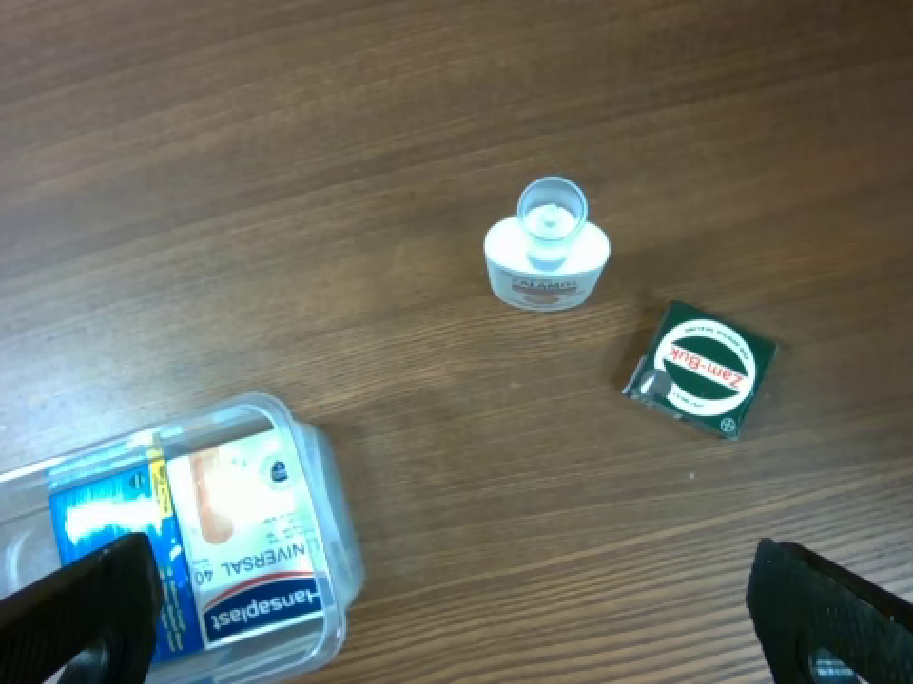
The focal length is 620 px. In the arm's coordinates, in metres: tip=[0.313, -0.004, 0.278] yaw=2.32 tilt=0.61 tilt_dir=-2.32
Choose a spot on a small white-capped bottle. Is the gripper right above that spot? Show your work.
Small white-capped bottle: at (544, 246)
Where the gripper would land: (498, 480)
Gap right in the picture ≈ 0.024 m
Gap up in the picture ≈ 0.111 m
Picture right, in the arm's axes = (cos(yaw), sin(yaw)) = (cos(2.32), sin(2.32)) = (-0.681, 0.732)
Picture up, in the arm's axes = (-sin(yaw), cos(yaw)) = (-0.732, -0.681)
Move = gap right × picture right + gap up × picture up = 0.024 × (-0.681, 0.732) + 0.111 × (-0.732, -0.681) = (-0.098, -0.058) m
Goal = tip + move = (0.313, -0.004) + (-0.098, -0.058) = (0.215, -0.062) m
Length of the move = √((-0.098)² + (-0.058)²) = 0.114 m
Lined up (within 0.02 m)? 0.114 ≥ 0.02, so no
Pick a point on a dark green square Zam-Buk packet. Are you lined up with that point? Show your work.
Dark green square Zam-Buk packet: at (700, 369)
Where the gripper would land: (498, 480)
Gap right in the picture ≈ 0.119 m
Gap up in the picture ≈ 0.064 m
Picture right, in the arm's axes = (cos(yaw), sin(yaw)) = (cos(2.32), sin(2.32)) = (-0.681, 0.732)
Picture up, in the arm's axes = (-sin(yaw), cos(yaw)) = (-0.732, -0.681)
Move = gap right × picture right + gap up × picture up = 0.119 × (-0.681, 0.732) + 0.064 × (-0.732, -0.681) = (-0.128, 0.044) m
Goal = tip + move = (0.313, -0.004) + (-0.128, 0.044) = (0.185, 0.040) m
Length of the move = √((-0.128)² + 0.044²) = 0.135 m
Lined up (within 0.02 m)? 0.135 ≥ 0.02, so no
